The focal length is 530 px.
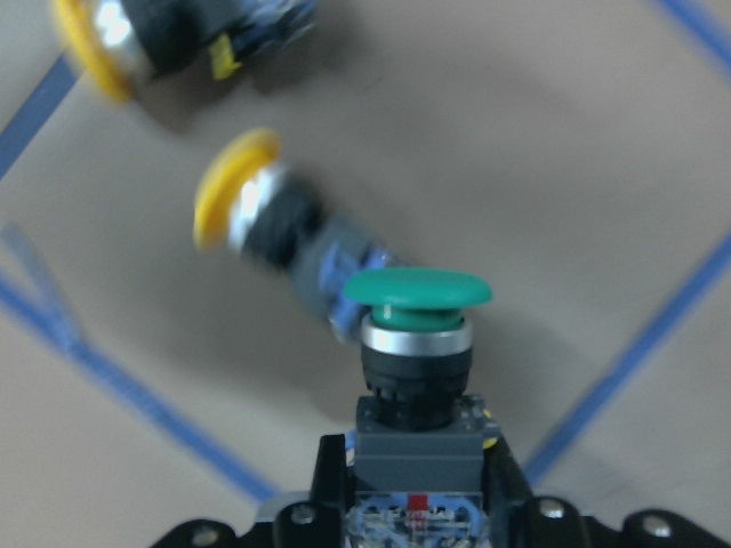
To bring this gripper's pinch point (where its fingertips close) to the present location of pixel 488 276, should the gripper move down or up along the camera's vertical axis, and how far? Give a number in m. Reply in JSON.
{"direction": "up", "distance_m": 0.057}

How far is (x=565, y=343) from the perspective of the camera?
248 mm

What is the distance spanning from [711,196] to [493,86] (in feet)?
0.374

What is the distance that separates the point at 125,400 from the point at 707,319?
27.1cm

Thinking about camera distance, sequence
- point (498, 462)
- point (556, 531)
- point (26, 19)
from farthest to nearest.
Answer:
1. point (26, 19)
2. point (498, 462)
3. point (556, 531)

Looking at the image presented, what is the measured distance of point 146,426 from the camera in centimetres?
23.7

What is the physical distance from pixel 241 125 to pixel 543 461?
8.25 inches

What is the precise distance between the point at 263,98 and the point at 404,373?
0.146m

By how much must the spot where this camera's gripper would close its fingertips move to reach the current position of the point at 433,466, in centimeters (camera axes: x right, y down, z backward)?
(0.4, -0.9, 2.5)

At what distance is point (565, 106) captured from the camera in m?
0.236

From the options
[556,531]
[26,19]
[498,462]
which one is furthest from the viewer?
[26,19]

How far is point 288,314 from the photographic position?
0.238 m

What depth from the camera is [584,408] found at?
0.830 feet

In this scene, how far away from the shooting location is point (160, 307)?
232 millimetres

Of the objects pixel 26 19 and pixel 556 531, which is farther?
pixel 26 19

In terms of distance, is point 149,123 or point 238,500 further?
point 238,500

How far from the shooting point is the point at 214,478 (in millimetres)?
243

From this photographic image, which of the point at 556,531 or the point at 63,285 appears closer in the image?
the point at 556,531

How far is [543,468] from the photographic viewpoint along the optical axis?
0.841 feet

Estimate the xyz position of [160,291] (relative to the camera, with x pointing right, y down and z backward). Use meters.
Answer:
(-0.091, 0.007, -0.231)

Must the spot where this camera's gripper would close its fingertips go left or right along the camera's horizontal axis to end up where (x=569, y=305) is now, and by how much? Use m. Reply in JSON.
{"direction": "right", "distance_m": 0.081}

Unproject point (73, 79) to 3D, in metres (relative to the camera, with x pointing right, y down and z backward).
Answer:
(-0.122, -0.081, -0.218)

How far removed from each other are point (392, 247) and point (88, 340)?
5.47 inches

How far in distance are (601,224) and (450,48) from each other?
0.104 meters

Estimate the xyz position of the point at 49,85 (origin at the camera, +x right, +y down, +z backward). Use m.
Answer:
(-0.131, -0.079, -0.217)

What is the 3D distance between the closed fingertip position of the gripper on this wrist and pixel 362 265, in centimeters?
7.0

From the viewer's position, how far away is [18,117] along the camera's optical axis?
217 mm
